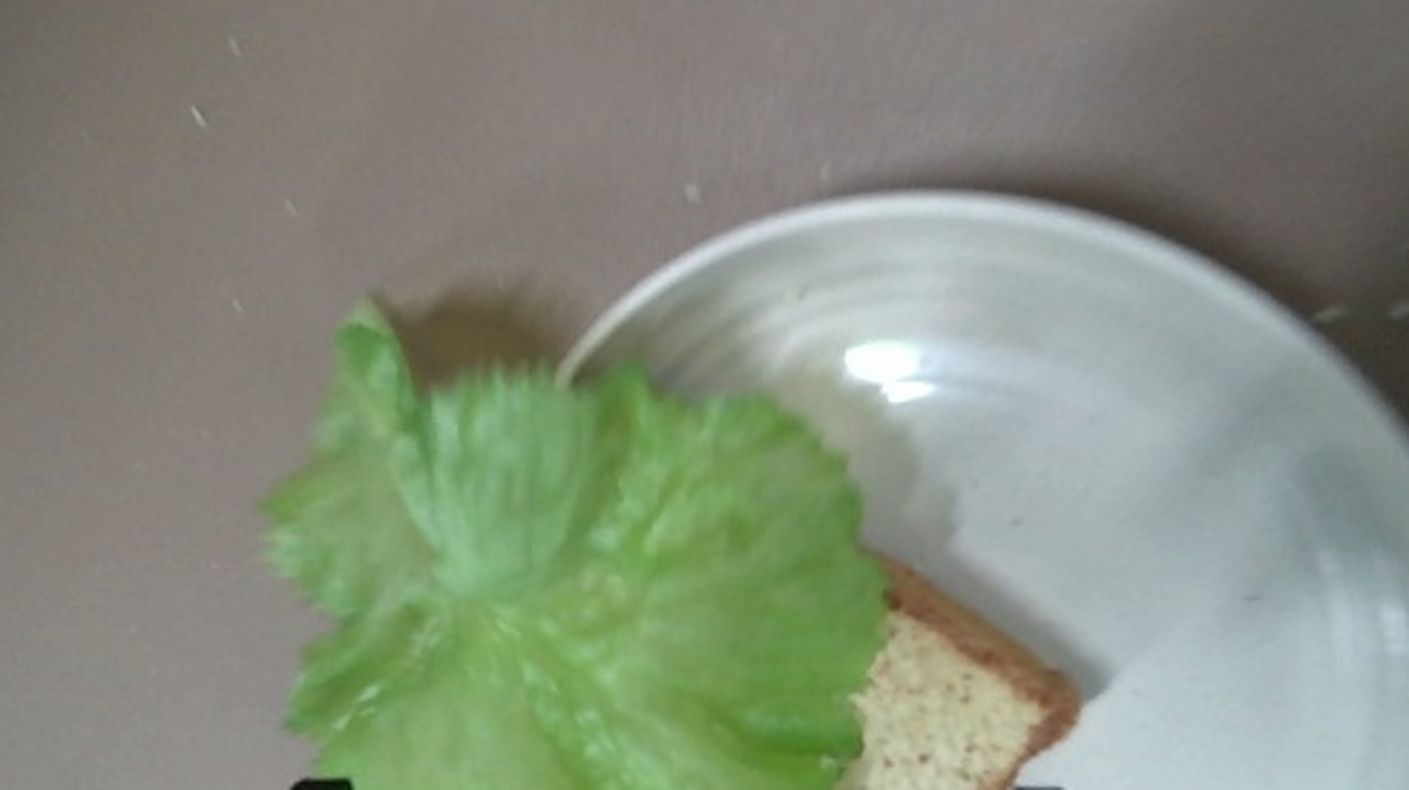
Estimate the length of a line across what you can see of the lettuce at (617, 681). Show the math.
Real span ~ 12.1 cm
Opposite edges: (325, 613), (857, 738)
Apparent span = sqrt((857 - 325)**2 + (738 - 613)**2) = 546 px
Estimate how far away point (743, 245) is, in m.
0.209
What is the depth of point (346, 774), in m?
0.219
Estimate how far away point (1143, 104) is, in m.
0.208
